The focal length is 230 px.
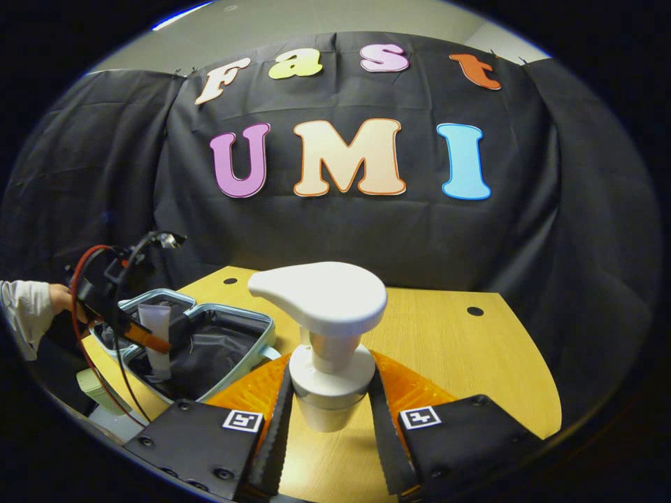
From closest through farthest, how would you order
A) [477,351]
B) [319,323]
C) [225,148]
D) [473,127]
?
[319,323] < [477,351] < [473,127] < [225,148]

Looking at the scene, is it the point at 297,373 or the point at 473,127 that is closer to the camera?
the point at 297,373

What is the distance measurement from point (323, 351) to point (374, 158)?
717 millimetres

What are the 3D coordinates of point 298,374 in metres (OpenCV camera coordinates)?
(-0.019, 0.074, 0.100)

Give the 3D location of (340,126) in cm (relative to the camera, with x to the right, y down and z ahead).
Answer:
(1.9, -49.2, 66.6)

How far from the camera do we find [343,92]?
635mm

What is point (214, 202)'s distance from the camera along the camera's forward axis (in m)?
0.812

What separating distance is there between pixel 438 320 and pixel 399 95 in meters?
0.869

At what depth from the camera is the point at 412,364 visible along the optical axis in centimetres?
39.5

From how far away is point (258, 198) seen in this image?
774mm

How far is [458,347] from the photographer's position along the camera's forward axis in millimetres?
429

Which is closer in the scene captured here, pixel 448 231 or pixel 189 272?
pixel 448 231

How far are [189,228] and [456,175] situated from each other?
1116 millimetres

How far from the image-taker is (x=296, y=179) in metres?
0.733

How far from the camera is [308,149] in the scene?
698 mm

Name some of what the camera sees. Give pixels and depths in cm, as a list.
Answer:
- pump bottle (326, 336): 7.5 cm

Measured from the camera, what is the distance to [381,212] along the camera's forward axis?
0.713m

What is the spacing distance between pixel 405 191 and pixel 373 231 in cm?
18.5
